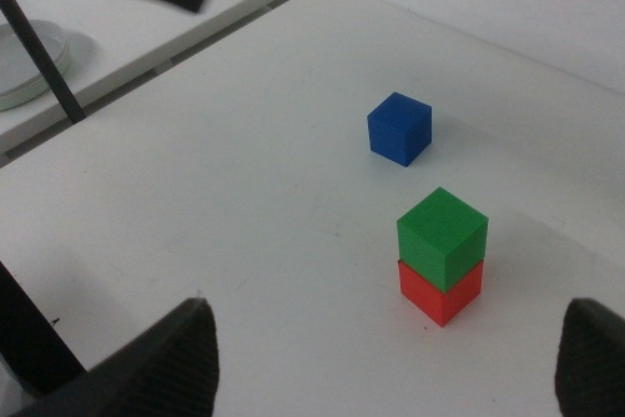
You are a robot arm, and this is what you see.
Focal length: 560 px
Input: Please estimate the fingertips' distance from the green cube. In centimeters, please.
Output: I'd put it at 31 cm.
